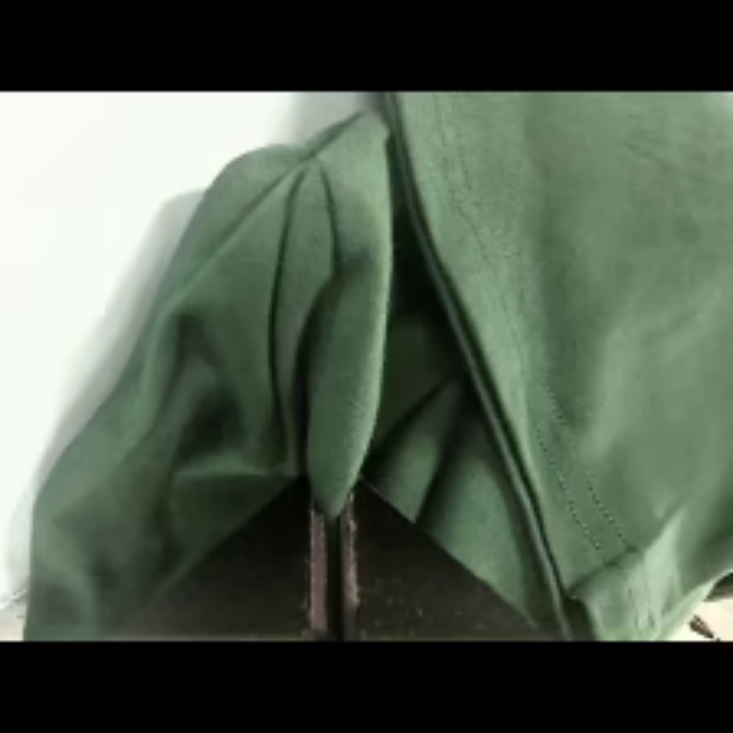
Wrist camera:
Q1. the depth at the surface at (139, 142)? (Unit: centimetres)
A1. 15.4

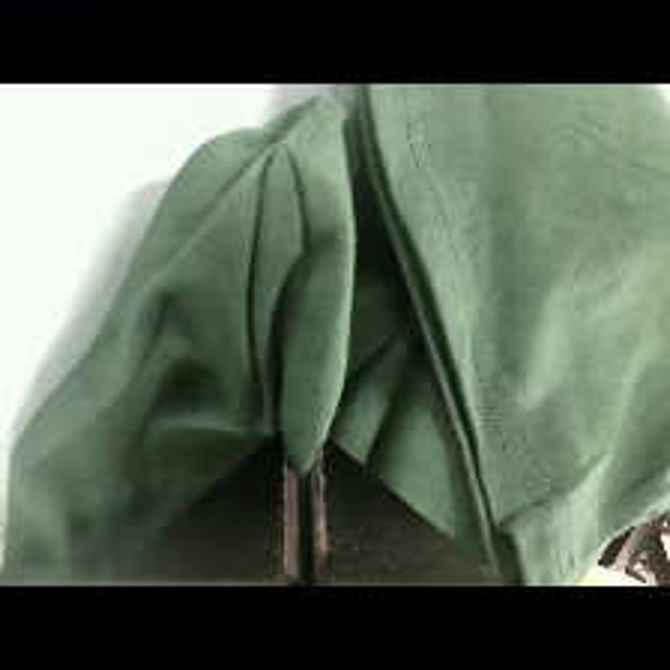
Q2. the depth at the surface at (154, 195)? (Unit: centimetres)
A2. 17.0

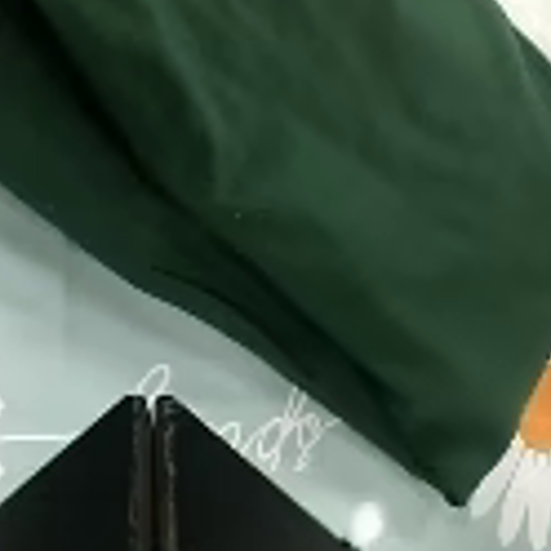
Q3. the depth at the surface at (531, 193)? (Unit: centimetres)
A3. 46.0

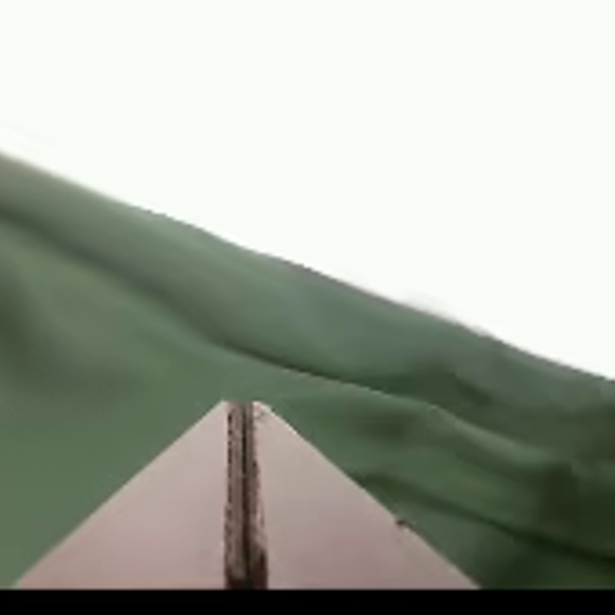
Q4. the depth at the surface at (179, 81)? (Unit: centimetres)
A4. 35.2

